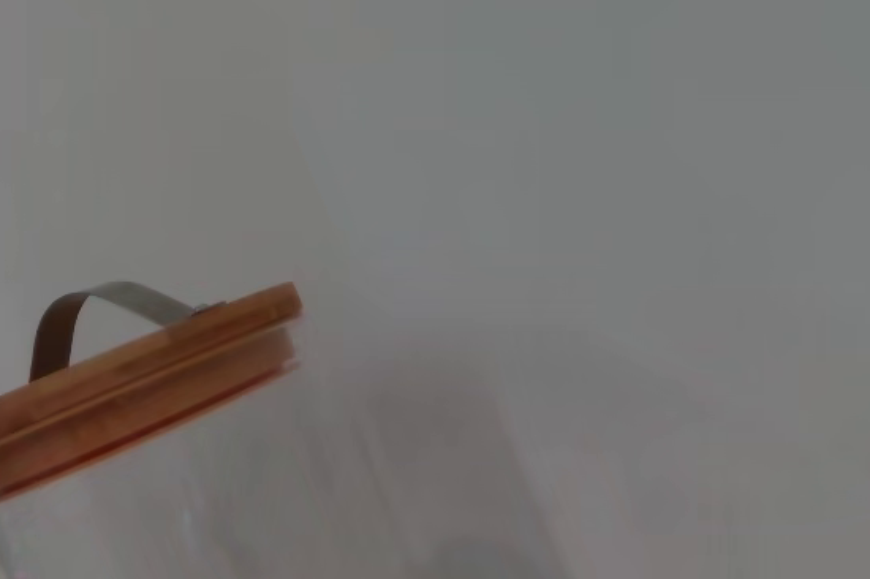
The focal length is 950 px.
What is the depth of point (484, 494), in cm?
48.0
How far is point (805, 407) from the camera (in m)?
0.423
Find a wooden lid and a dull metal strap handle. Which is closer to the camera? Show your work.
Wooden lid: at (117, 399), depth ≈ 32.1 cm
Dull metal strap handle: at (54, 339), depth ≈ 38.9 cm
Comparison: 32.1 < 38.9
Answer: wooden lid
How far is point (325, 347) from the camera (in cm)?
50.6
